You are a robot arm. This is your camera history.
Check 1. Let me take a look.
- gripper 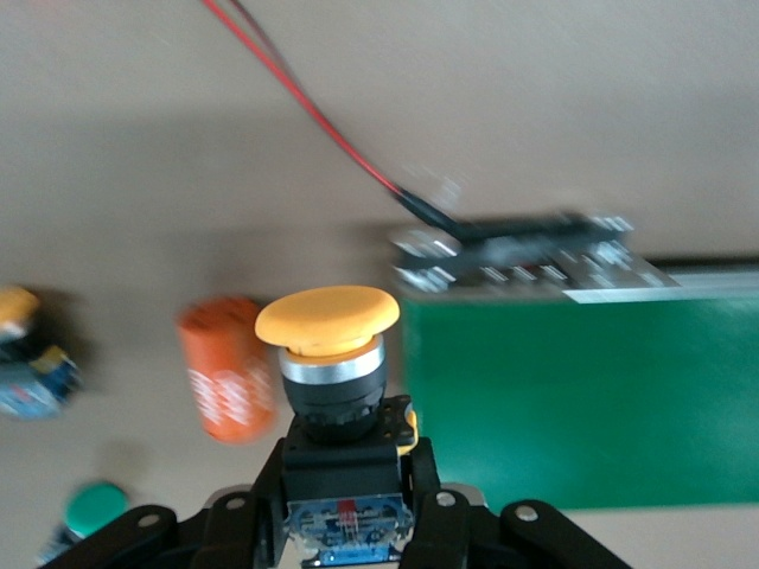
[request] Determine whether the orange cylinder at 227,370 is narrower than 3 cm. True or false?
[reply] False
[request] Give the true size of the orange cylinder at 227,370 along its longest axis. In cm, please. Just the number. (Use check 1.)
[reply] 9.0
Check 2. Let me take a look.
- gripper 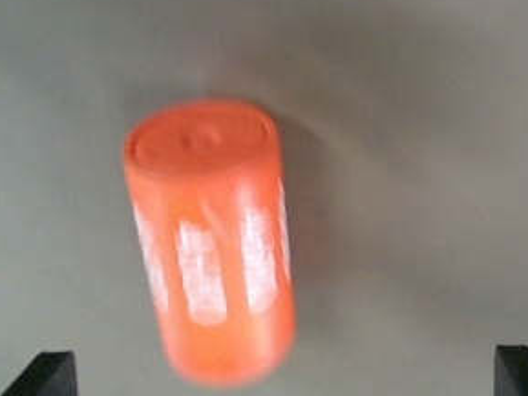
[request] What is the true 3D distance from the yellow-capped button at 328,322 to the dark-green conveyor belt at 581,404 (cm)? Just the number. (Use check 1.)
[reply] 18.2
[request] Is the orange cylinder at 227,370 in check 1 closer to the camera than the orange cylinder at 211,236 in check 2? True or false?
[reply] False
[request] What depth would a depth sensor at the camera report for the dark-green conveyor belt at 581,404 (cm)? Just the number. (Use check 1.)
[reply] 24.4
